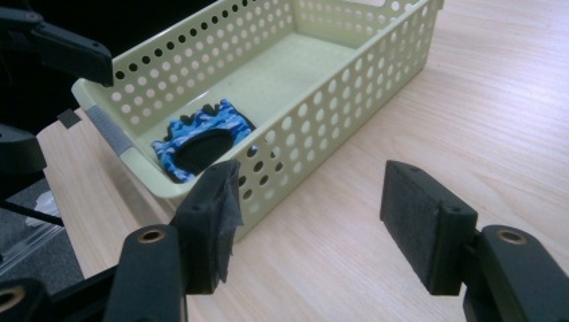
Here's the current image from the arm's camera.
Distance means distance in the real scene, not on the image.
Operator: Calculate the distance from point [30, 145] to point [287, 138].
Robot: I get 13.5 centimetres.
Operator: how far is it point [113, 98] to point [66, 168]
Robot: The distance is about 10.5 centimetres.
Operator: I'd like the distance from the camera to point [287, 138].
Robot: I'd say 20.0 centimetres.
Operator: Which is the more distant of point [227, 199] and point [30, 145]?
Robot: Point [30, 145] is farther.
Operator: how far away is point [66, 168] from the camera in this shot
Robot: 32.5 centimetres or so.
